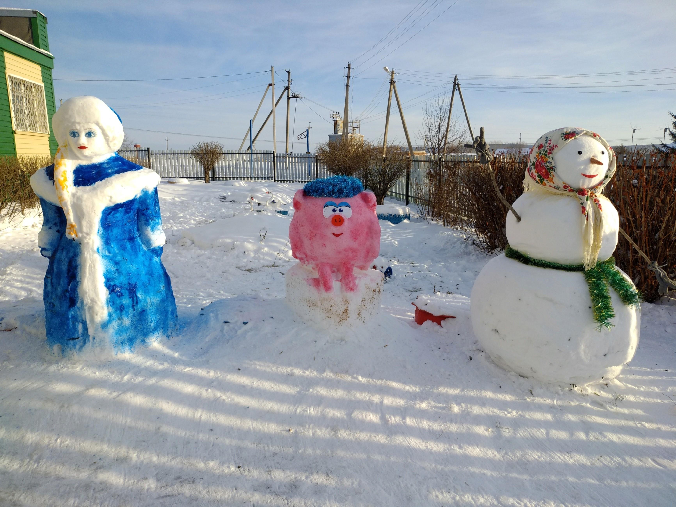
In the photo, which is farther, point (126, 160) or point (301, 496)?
point (126, 160)

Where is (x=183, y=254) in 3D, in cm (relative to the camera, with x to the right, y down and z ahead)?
(-226, 1, 594)

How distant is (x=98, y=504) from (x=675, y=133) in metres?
21.2

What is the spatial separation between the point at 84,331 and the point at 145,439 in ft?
2.81

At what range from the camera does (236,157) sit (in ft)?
64.9

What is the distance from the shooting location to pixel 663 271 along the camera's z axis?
8.20 ft

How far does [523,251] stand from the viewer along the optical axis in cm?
250

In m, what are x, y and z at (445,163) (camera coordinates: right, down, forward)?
(2.28, -1.90, 8.59)

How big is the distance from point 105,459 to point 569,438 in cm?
239

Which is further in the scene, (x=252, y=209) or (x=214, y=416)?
(x=252, y=209)

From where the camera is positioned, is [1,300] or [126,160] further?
[1,300]

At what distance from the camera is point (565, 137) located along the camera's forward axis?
2.38 meters

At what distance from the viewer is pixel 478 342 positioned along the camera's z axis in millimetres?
2902

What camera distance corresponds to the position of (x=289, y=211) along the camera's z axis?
10.0 metres

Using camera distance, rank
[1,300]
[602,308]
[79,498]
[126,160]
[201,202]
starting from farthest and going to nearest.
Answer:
1. [201,202]
2. [1,300]
3. [126,160]
4. [602,308]
5. [79,498]

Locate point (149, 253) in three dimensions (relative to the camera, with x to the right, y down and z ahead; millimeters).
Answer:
(-1294, 1, 2783)

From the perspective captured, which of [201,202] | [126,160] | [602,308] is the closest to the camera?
[602,308]

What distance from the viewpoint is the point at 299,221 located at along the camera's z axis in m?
2.93

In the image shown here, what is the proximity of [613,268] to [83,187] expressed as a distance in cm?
325

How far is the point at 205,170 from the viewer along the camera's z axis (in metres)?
18.0

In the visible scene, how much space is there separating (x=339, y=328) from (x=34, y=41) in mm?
14096

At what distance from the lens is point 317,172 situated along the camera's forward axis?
61.6ft

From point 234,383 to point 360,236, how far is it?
4.19ft
